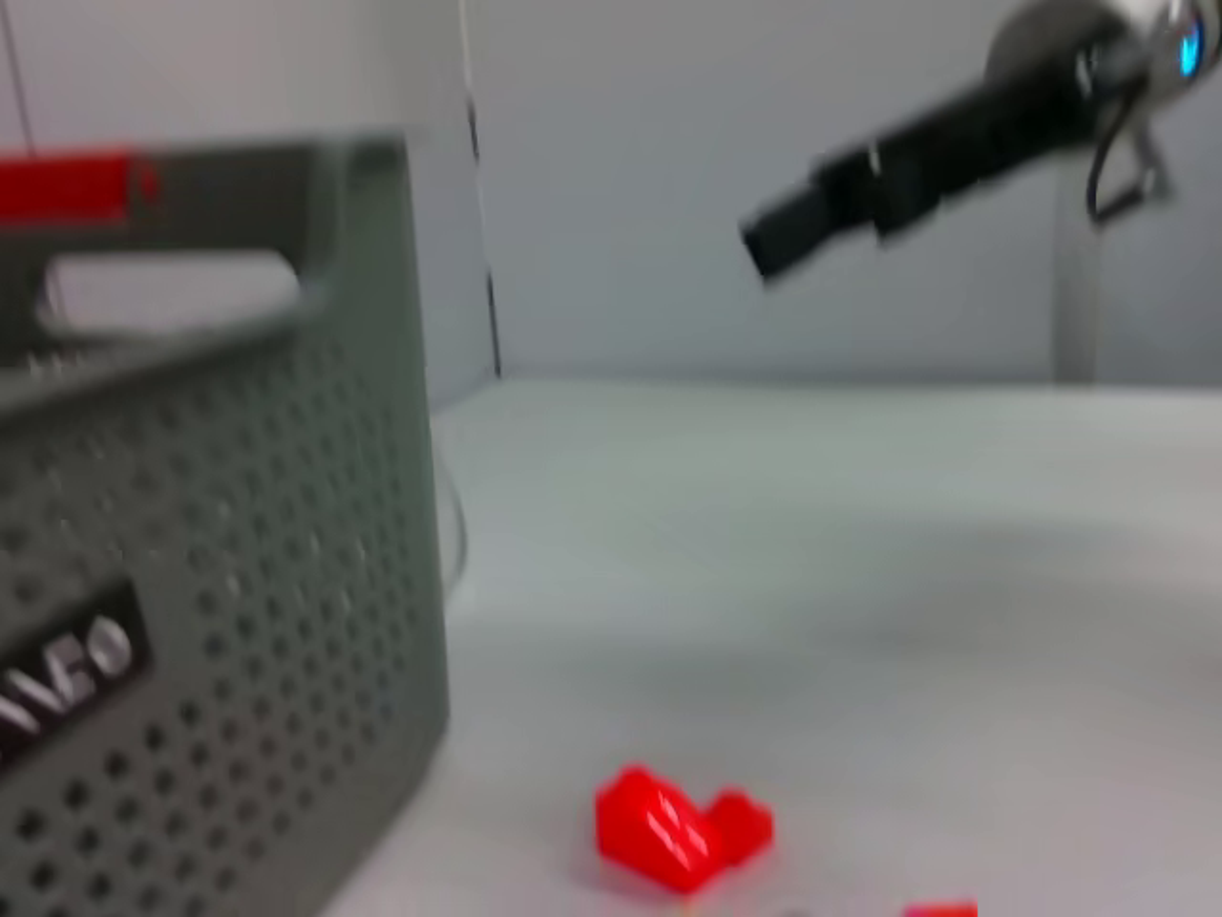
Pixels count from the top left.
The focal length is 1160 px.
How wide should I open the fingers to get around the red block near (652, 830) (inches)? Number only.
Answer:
0.9
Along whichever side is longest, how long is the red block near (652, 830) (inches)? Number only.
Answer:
1.5
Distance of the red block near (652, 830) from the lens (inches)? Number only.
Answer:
11.8
